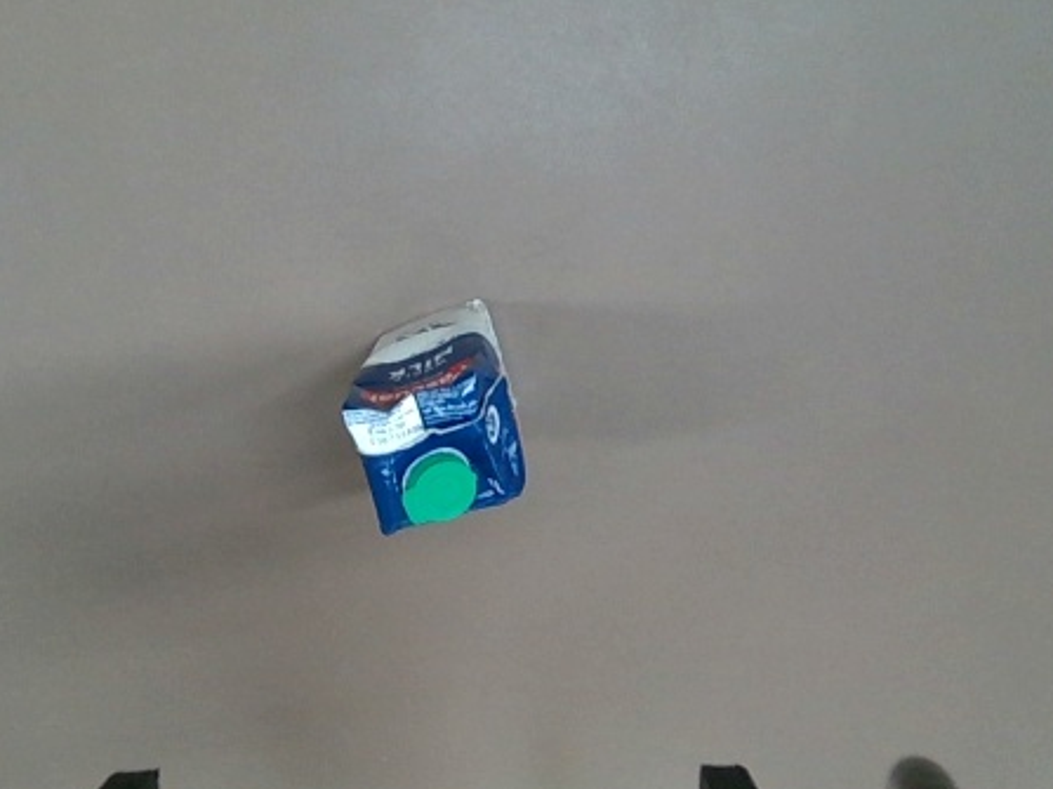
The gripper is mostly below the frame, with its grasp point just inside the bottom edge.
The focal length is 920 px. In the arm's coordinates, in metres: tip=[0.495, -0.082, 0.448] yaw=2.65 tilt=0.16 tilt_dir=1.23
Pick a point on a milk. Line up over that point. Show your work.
Milk: at (432, 448)
Where the gripper would land: (446, 434)
Gap right in the picture: about -0.007 m
Gap up in the picture: about -0.007 m
Picture right, in the arm's axes = (cos(yaw), sin(yaw)) = (cos(2.65), sin(2.65)) = (-0.882, 0.472)
Picture up, in the arm's axes = (-sin(yaw), cos(yaw)) = (-0.472, -0.882)
Move = gap right * picture right + gap up * picture up = -0.007 * (-0.882, 0.472) + (-0.007) * (-0.472, -0.882) = (0.009, 0.003) m
Target = tip + move = (0.495, -0.082) + (0.009, 0.003) = (0.504, -0.079) m
Length of the move = sqrt(0.009^2 + 0.003^2) = 0.009 m
Lined up before the move (within 0.02 m)? 0.009 < 0.02, so yes
